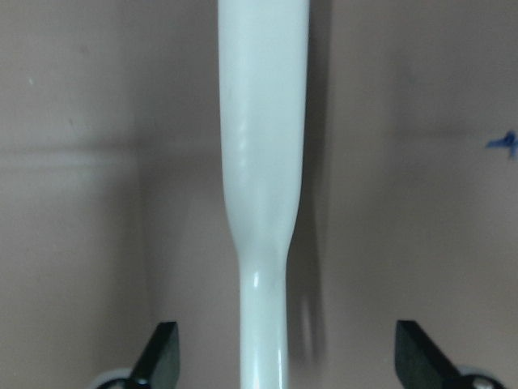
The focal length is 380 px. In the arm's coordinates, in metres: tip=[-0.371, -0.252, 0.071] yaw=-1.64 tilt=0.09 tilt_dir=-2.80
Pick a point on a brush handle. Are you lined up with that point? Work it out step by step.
Brush handle: at (263, 34)
Spot straight below the gripper: (283, 296)
Error right in the picture: about -0.008 m
Error up in the picture: about 0.125 m
Picture right, in the arm's axes = (cos(yaw), sin(yaw)) = (cos(-1.64), sin(-1.64)) = (-0.069, -0.998)
Picture up, in the arm's axes = (-sin(yaw), cos(yaw)) = (0.998, -0.069)
Move = error right * picture right + error up * picture up = -0.008 * (-0.069, -0.998) + 0.125 * (0.998, -0.069) = (0.125, -0.001) m
Goal = tip + move = (-0.371, -0.252) + (0.125, -0.001) = (-0.246, -0.253) m
Distance to move = sqrt(0.125^2 + (-0.001)^2) = 0.125 m
Lined up (within 0.02 m)? 0.125 >= 0.02, so no
